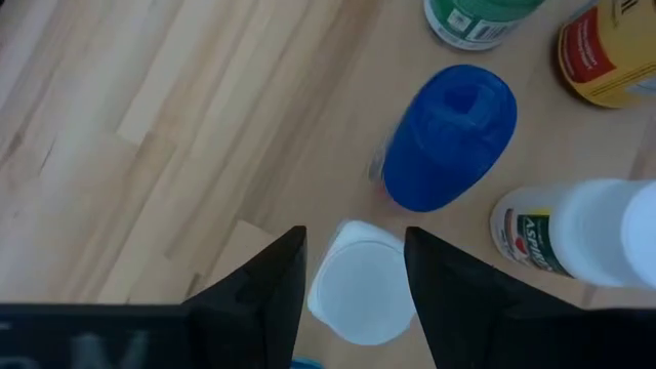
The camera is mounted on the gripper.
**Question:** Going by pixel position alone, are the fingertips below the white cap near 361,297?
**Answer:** no

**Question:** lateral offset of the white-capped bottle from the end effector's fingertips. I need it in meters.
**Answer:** 0.100 m right

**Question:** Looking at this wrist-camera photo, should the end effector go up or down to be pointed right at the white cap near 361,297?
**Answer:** down

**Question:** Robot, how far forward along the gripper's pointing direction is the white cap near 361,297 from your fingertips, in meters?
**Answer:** about 0.007 m

